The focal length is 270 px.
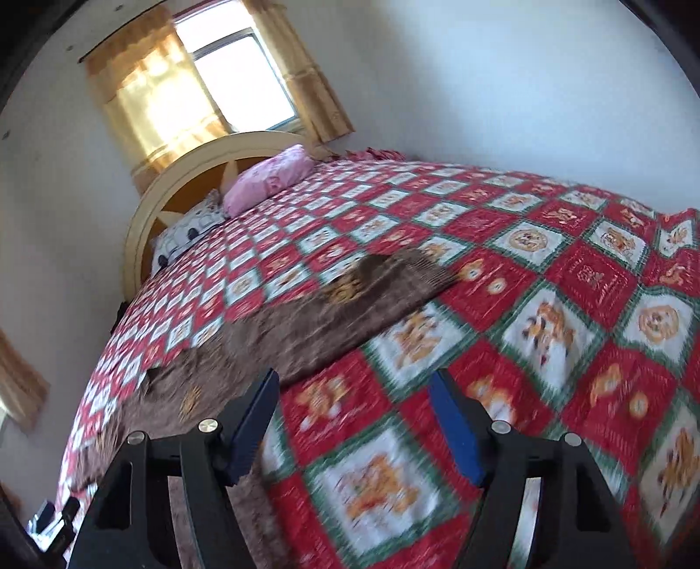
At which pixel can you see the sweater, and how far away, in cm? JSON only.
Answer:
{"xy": [306, 320], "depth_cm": 31.7}

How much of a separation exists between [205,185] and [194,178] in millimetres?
96

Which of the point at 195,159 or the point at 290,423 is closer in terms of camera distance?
the point at 290,423

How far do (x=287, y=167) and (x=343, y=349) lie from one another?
1323 mm

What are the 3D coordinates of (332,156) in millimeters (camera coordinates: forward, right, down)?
(1692, -144, -1007)

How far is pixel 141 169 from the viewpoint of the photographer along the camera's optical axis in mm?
1250

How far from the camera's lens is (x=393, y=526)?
0.428 feet

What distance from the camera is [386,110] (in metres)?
1.71

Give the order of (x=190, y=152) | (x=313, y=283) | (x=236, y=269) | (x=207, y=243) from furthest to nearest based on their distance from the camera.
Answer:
(x=190, y=152), (x=207, y=243), (x=236, y=269), (x=313, y=283)

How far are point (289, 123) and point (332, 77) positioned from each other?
0.49 metres

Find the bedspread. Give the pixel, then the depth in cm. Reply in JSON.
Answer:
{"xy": [569, 306], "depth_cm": 18.0}

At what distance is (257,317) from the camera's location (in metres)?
0.38

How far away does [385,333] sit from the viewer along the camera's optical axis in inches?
9.97

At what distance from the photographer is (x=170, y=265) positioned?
1322 millimetres

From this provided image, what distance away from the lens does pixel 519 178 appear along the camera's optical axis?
0.44 m

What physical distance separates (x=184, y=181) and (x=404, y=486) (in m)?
1.95

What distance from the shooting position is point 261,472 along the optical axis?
188mm

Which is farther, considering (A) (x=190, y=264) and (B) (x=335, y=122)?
(B) (x=335, y=122)

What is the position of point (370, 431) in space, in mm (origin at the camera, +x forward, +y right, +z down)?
(189, 13, 99)
